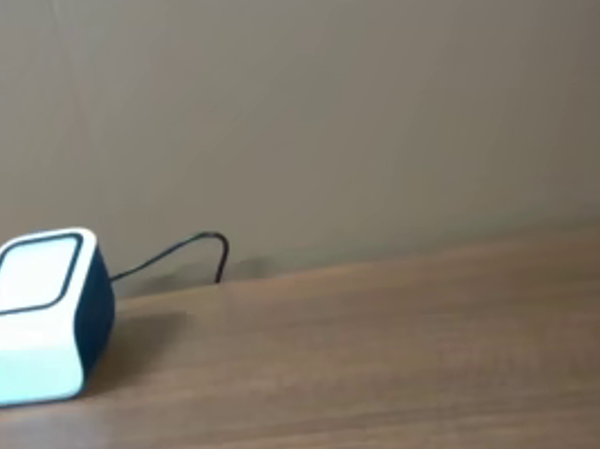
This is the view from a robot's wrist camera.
Guess how far the spot at pixel (423, 61) is from the lens. (Unit: inches) No need to be exact.
The spot at pixel (423, 61) sits about 23 inches away.
Tell me how far into the scene the spot at pixel (437, 218) sits, measured from the camera. (Unit: inches) No need to be exact.
Estimated at 25 inches.
Measure the straight-line distance from the spot at pixel (237, 5) to the spot at pixel (423, 61). (Unit: inches) No need to be exact.
approx 6 inches
how far away is the spot at pixel (140, 212) from the camera in this shot
(Unit: inches) No need to be exact.
25 inches.
Work out how far the spot at pixel (82, 382) is from the camera's viewpoint. (Unit: inches) No need to be exact.
Around 20 inches.
